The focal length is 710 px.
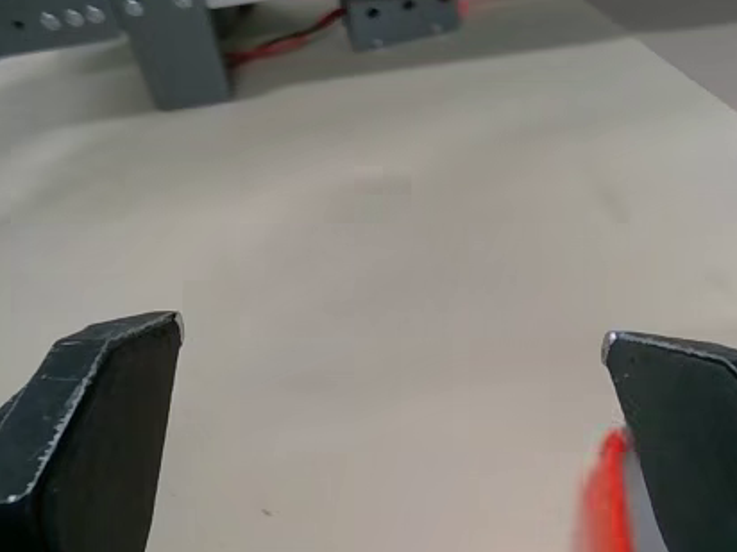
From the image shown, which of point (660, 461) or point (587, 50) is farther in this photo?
point (587, 50)

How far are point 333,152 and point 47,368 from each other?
0.256 meters

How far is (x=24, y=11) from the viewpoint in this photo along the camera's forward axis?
12.50 inches

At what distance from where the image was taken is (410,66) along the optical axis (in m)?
0.362

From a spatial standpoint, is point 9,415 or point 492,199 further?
point 492,199

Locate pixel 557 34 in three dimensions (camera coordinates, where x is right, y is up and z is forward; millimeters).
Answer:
(97, 124, 369)

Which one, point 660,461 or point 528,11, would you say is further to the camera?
point 528,11

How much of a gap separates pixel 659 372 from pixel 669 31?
0.326 meters

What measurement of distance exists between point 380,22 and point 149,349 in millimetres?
313

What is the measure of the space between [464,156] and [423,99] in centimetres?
4.9

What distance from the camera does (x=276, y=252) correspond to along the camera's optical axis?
0.906ft

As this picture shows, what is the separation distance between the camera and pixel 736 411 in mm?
75

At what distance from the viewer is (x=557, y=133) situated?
0.312m

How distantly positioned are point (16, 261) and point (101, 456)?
25.2 centimetres

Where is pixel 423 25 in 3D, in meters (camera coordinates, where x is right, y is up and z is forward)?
(0.028, 0.130, 0.373)

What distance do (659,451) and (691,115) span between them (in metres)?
0.260

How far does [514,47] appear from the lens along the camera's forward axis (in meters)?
0.365

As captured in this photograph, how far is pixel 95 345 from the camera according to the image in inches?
2.97

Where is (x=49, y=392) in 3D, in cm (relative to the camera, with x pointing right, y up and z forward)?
(-3.1, -1.1, 6.8)

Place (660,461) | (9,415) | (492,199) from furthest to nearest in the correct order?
(492,199)
(660,461)
(9,415)

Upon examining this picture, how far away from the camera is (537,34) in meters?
0.371

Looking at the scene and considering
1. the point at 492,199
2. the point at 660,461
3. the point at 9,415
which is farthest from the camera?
the point at 492,199

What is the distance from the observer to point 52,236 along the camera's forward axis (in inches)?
11.72
